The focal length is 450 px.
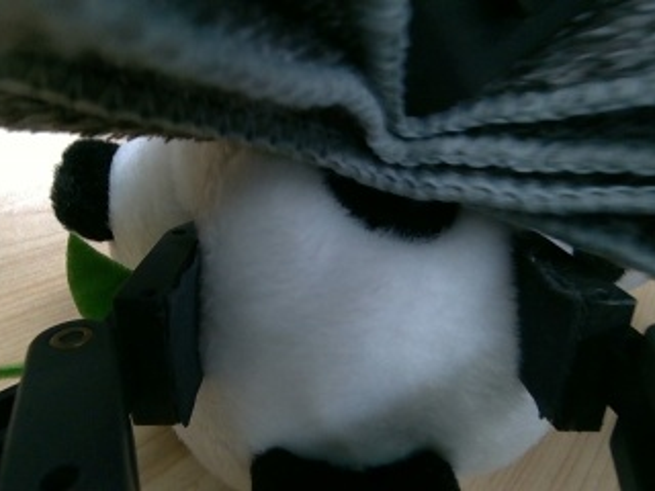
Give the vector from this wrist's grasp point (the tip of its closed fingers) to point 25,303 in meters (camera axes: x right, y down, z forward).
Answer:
(-0.105, 0.018, 0.031)

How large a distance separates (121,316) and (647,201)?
0.080 meters

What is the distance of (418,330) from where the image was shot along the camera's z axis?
0.257 ft

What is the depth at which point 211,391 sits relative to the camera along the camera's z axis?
8.0 cm

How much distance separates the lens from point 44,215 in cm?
16.9

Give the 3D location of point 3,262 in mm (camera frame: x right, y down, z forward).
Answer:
(-115, 6, 150)

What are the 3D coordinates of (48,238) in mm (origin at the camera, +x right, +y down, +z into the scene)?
(-106, -3, 163)

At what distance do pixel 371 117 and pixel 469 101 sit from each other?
15 mm

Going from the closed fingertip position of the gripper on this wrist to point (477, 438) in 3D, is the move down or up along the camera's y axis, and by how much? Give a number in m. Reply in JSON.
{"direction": "down", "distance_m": 0.032}

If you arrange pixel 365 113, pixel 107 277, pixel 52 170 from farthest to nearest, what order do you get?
pixel 52 170 → pixel 107 277 → pixel 365 113

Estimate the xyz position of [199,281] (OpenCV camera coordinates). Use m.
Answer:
(-0.023, 0.007, 0.080)

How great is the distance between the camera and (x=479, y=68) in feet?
0.203

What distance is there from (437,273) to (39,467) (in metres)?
0.067

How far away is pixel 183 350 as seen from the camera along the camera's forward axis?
72mm

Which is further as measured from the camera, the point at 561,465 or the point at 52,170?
the point at 52,170

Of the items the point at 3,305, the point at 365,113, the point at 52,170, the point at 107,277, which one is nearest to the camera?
the point at 365,113

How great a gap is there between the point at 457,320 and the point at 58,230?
157 mm

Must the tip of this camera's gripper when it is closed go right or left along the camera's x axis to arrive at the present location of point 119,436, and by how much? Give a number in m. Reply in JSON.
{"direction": "left", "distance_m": 0.027}

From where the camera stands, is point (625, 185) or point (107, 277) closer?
point (625, 185)

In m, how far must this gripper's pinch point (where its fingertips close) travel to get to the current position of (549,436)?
0.114

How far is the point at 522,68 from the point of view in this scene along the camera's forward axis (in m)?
0.064

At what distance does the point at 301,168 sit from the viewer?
8.3 centimetres

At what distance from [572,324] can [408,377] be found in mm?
26

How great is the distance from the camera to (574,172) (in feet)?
0.230

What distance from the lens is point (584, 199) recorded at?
0.070 metres

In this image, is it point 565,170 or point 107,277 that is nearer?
point 565,170

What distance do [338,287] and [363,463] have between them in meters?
0.029
